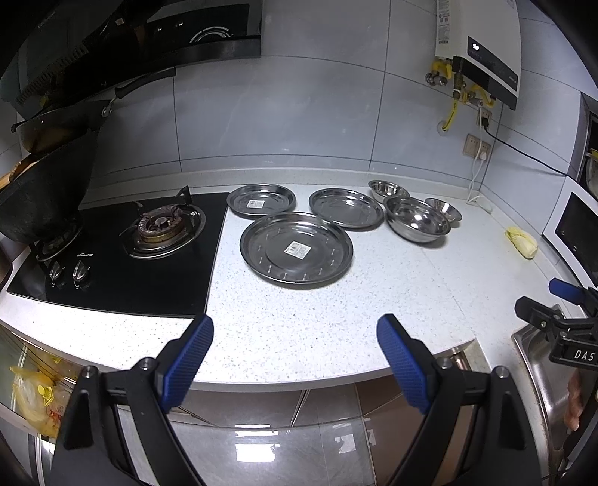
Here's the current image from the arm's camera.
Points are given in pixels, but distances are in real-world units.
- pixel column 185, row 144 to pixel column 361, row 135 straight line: 514 millimetres
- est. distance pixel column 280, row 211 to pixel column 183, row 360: 460 millimetres
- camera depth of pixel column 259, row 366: 260 millimetres
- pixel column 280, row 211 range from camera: 515 millimetres
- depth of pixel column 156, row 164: 573 millimetres
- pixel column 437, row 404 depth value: 50 millimetres
